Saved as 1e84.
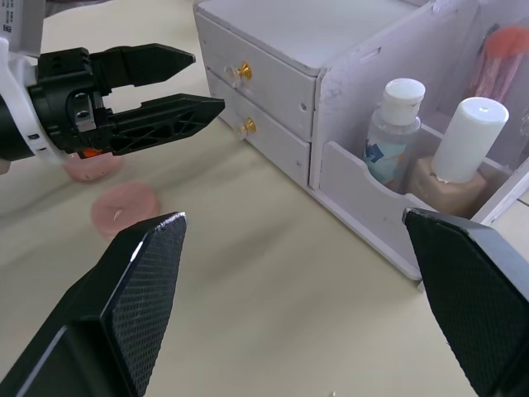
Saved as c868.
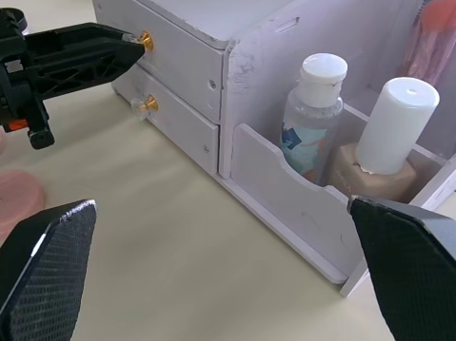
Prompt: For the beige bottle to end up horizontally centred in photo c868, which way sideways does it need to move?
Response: left

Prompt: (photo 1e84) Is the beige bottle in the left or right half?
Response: right

